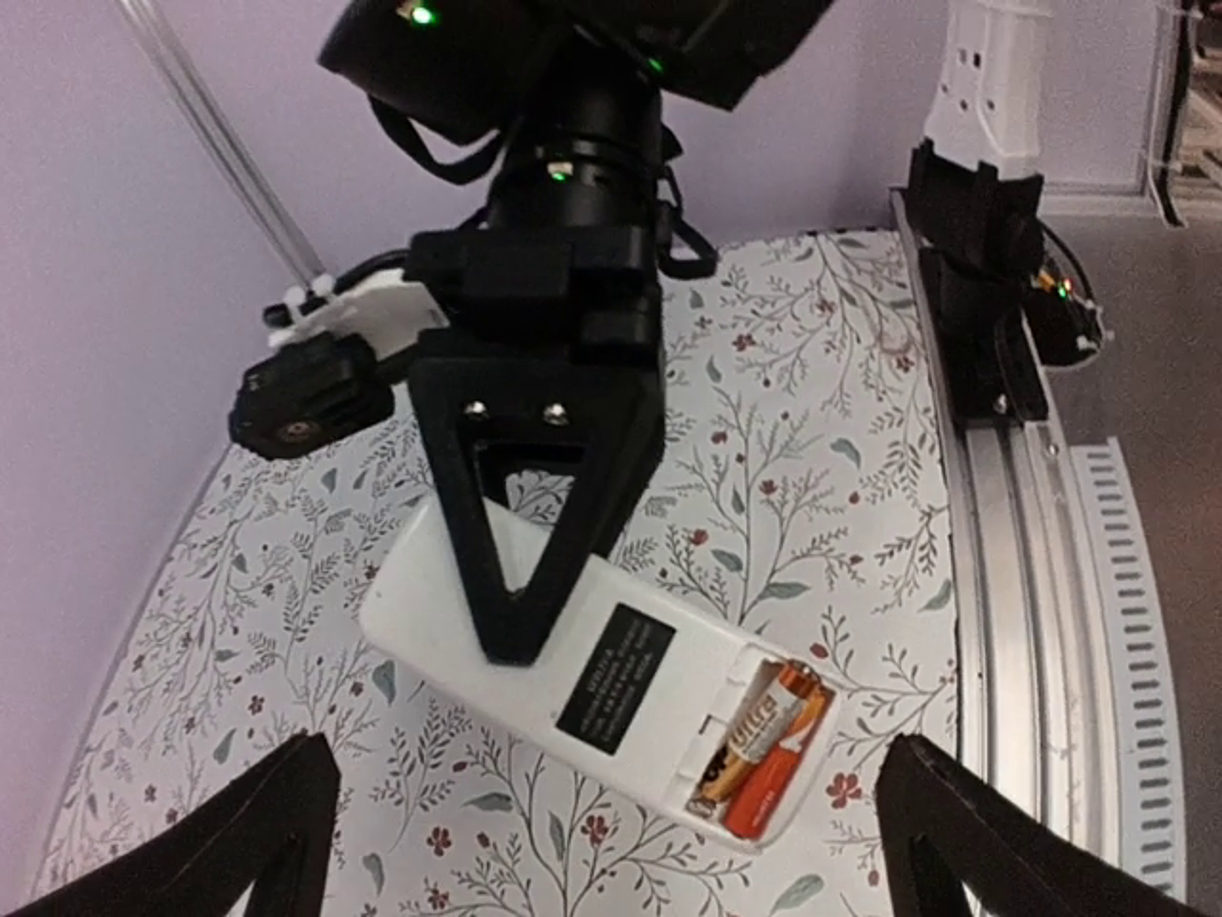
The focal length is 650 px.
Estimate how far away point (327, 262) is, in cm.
82.1
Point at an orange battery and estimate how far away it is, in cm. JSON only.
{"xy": [749, 816], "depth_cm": 14.6}
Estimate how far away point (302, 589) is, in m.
0.487
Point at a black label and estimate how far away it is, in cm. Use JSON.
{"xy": [634, 644], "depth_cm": 16.1}
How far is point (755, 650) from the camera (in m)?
0.158
